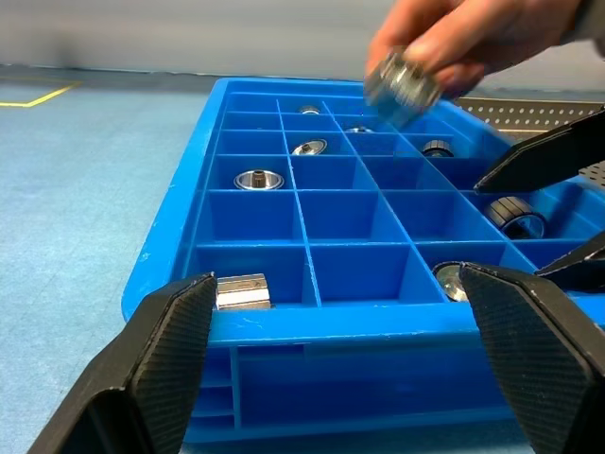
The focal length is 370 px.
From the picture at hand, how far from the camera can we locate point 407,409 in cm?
13.0

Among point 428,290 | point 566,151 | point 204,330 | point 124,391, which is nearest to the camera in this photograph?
point 124,391

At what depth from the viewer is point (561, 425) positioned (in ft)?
0.213

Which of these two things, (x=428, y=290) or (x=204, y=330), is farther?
(x=428, y=290)

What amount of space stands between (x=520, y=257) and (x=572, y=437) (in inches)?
4.74

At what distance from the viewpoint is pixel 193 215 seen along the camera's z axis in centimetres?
16.5

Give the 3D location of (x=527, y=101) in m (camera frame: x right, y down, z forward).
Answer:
(0.297, -0.171, 0.489)

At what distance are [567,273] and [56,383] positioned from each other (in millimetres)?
199

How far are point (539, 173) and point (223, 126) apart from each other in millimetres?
231

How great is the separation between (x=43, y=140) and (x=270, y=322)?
37.8cm

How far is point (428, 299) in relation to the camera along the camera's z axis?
15.8cm

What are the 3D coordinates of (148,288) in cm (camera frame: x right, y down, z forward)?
(-4.7, 1.8, 11.4)

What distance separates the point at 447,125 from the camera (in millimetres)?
339

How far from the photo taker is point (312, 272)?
6.08 inches

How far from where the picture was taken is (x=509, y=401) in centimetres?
8.2

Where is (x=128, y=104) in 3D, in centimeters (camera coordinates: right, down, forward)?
(-23.0, -16.5, 48.5)

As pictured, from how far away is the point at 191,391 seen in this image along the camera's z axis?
82 mm

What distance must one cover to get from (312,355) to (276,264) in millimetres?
73

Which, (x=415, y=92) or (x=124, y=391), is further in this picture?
(x=415, y=92)

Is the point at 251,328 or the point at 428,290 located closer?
the point at 251,328

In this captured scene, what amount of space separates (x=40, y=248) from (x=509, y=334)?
0.809 feet

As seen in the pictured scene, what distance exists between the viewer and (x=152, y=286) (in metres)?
0.114

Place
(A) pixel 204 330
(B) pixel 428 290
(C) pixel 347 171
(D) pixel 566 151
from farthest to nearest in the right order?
(C) pixel 347 171 → (D) pixel 566 151 → (B) pixel 428 290 → (A) pixel 204 330
